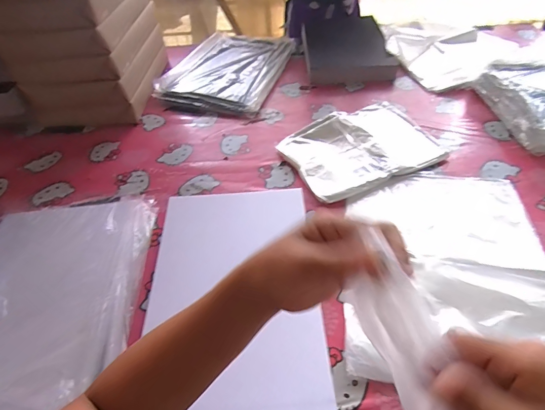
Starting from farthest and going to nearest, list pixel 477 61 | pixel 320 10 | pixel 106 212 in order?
1. pixel 320 10
2. pixel 477 61
3. pixel 106 212

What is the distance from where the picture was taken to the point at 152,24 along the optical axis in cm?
106.6

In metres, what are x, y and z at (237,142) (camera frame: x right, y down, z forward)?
(-0.086, -0.155, 0.860)

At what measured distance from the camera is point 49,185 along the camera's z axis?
789 mm

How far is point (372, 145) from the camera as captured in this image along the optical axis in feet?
2.550

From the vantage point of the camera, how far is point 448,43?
3.711ft

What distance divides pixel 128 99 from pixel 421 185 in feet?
2.421

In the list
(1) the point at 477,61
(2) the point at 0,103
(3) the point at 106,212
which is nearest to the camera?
(3) the point at 106,212

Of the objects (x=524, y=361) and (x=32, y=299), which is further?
(x=32, y=299)

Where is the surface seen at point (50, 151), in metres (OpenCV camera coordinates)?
(-0.571, -0.138, 0.896)

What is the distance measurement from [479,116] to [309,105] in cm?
43.2

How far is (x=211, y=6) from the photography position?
1.751m

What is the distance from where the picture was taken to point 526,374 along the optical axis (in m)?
0.194

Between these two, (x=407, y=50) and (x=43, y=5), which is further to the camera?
(x=407, y=50)

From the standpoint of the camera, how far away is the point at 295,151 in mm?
795

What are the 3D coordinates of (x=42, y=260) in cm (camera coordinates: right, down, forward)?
(-40.7, 9.7, 61.5)

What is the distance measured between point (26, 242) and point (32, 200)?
0.165 m

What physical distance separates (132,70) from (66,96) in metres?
0.182

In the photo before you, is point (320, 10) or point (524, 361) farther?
point (320, 10)

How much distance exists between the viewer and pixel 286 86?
3.403ft

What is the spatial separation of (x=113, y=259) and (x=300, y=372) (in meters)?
0.370

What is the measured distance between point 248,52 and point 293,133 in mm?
445

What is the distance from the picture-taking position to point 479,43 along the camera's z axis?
110.8 centimetres
